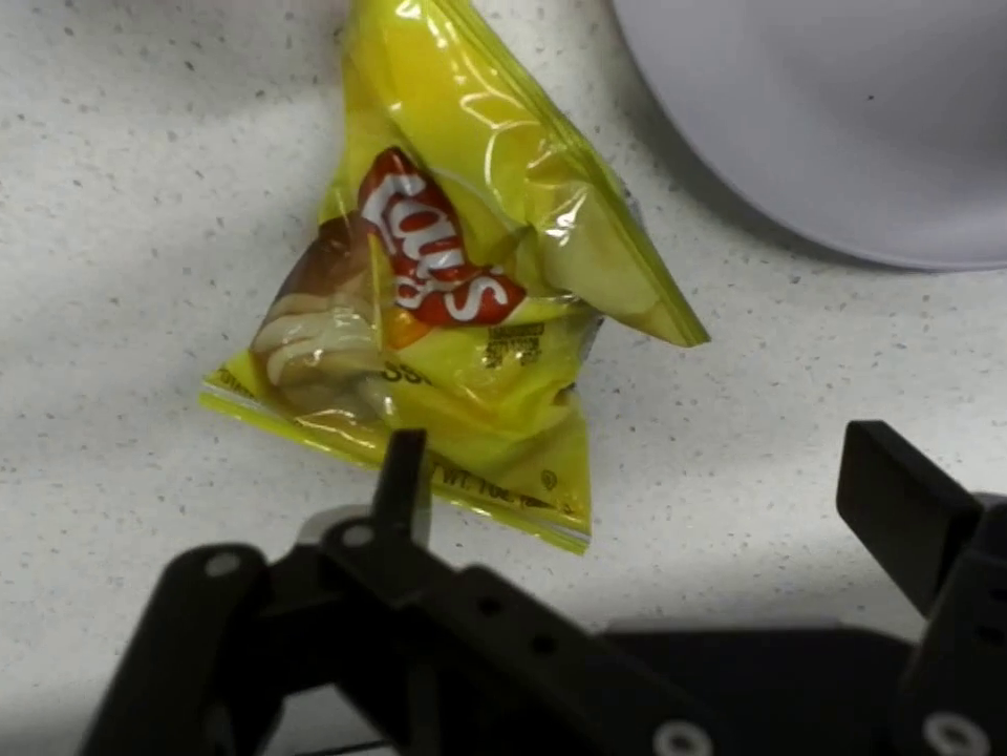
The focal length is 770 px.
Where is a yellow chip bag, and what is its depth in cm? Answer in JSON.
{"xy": [477, 253], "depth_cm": 20.2}
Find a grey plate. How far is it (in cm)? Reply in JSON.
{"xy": [929, 127], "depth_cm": 23.3}
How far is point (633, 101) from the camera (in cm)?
22.9
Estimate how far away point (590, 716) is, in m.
0.07
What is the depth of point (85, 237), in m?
0.25
